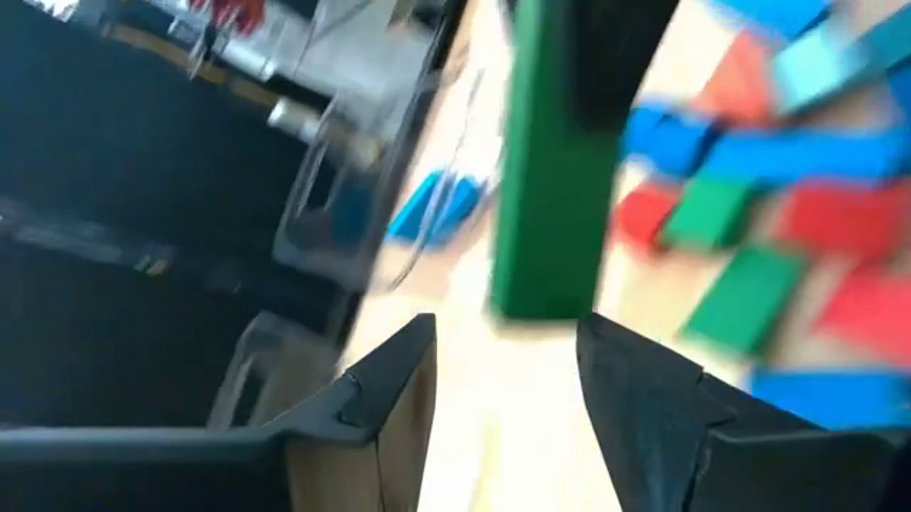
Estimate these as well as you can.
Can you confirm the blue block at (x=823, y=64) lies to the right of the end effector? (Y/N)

Y

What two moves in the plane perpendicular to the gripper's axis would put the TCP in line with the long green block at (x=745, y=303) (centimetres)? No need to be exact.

12 cm right, then 3 cm down

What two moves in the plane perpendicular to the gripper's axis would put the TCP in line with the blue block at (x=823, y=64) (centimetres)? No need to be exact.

15 cm right, then 7 cm up

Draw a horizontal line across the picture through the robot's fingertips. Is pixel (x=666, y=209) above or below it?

above

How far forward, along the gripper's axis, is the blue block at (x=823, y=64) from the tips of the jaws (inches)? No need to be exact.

5 in

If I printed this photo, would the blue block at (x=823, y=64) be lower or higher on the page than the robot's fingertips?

higher

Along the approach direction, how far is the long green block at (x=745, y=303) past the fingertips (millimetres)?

87 mm

